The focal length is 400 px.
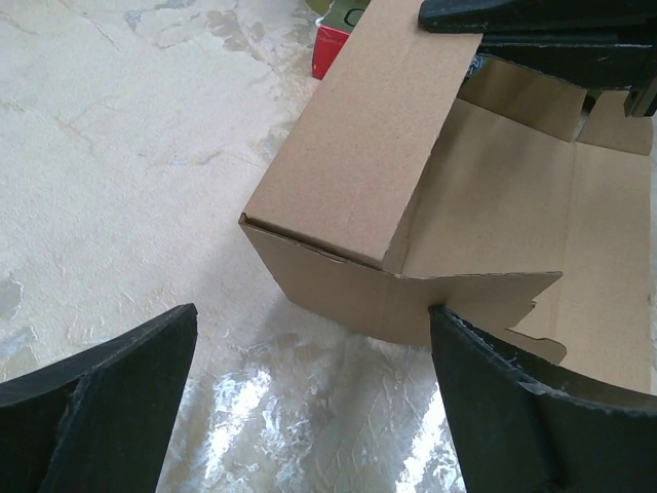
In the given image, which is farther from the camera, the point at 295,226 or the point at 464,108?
the point at 464,108

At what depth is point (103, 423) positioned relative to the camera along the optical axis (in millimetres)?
87

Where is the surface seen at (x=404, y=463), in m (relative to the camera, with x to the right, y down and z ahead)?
(0.031, 0.096, 0.178)

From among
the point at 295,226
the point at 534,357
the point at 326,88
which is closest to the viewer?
the point at 534,357

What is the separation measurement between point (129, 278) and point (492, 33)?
196mm

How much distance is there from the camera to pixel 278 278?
0.555 feet

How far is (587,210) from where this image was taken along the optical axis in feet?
0.875

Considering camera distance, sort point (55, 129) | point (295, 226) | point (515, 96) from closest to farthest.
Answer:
point (295, 226), point (55, 129), point (515, 96)

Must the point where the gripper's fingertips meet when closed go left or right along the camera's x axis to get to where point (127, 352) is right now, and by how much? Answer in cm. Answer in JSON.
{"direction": "left", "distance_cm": 4.3}

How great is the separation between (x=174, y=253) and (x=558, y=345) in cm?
21.4

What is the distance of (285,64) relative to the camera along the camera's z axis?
312 millimetres

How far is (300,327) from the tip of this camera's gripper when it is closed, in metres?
0.058

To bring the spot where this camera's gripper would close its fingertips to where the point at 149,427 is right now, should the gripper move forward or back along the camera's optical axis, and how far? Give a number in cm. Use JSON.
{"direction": "back", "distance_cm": 3.9}

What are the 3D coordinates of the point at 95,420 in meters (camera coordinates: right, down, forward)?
(-0.051, 0.037, 0.085)

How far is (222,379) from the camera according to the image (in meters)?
0.184

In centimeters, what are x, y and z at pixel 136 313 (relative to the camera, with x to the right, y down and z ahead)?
(-9.7, 3.1, 19.4)

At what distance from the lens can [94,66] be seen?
27.9cm

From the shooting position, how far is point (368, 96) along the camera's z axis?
5.50 inches

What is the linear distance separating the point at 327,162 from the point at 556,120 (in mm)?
233

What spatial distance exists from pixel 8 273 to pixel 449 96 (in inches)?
8.55

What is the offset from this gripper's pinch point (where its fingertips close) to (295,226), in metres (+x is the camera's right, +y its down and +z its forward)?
(-0.004, -0.031, -0.026)

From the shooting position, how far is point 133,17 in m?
0.314

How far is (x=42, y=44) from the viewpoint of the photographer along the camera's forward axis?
28.2 centimetres

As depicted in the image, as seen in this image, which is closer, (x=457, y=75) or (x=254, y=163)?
(x=457, y=75)

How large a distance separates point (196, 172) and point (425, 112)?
0.160 metres

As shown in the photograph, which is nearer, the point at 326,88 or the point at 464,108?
the point at 326,88

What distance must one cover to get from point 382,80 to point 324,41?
176mm
